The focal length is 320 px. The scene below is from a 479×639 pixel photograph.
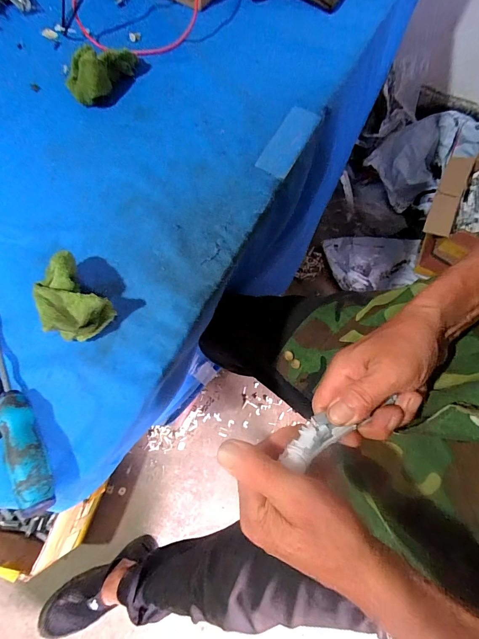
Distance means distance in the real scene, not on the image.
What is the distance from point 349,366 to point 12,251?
381 mm

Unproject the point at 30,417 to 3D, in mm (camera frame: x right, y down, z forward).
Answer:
(-188, 88, 290)

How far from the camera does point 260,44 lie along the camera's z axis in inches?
18.12

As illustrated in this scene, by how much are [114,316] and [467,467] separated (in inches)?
13.93

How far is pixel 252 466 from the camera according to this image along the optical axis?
0.761ft

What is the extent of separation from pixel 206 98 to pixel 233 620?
72.3cm

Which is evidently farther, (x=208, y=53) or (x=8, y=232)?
(x=208, y=53)

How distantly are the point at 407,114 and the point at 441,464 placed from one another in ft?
3.035

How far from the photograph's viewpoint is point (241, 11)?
488 mm

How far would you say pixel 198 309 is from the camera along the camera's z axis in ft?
1.099

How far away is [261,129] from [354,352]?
31.8 cm

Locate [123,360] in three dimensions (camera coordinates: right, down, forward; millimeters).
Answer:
(-115, 41, 317)

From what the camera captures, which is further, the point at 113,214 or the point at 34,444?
the point at 113,214

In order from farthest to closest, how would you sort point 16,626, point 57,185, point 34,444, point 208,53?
point 16,626 > point 208,53 > point 57,185 > point 34,444

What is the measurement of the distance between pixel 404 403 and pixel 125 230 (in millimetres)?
338

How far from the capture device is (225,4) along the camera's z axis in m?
0.490

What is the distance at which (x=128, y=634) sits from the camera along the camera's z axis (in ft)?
2.452

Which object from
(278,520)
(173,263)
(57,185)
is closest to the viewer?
(278,520)

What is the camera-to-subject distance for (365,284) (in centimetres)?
98.2

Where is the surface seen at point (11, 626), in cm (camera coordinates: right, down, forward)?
(-53.6, 72.4, 75.9)

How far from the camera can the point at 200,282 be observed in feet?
1.118

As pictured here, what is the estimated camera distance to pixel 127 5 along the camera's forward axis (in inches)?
20.28

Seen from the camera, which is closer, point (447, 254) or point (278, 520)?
point (278, 520)
